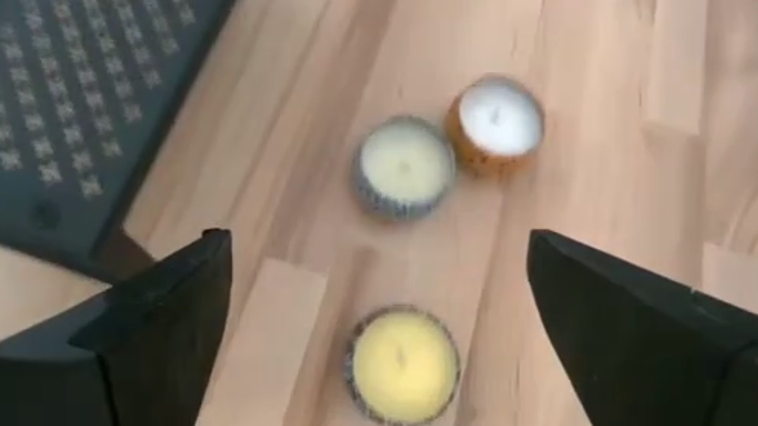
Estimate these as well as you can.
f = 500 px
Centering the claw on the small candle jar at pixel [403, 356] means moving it two centimetres to the right and thirteen centimetres down.
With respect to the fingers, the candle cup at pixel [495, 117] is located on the right.
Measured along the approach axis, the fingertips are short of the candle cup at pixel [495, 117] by twenty-two centimetres.
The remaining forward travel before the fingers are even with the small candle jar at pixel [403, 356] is twelve centimetres.
